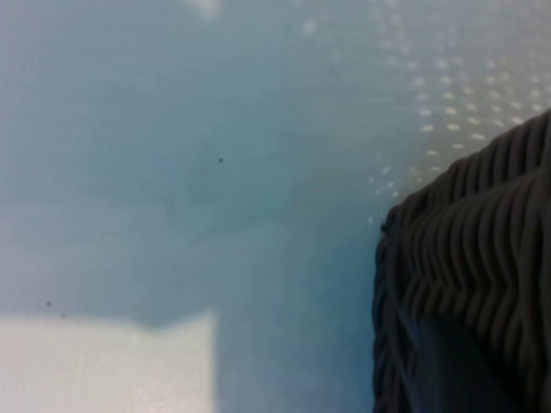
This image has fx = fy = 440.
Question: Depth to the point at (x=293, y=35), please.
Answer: That's 14.3 centimeters.

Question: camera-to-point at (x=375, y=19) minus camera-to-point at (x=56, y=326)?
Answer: 3.1 centimeters.

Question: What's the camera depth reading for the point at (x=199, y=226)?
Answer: About 13.5 centimeters from the camera.

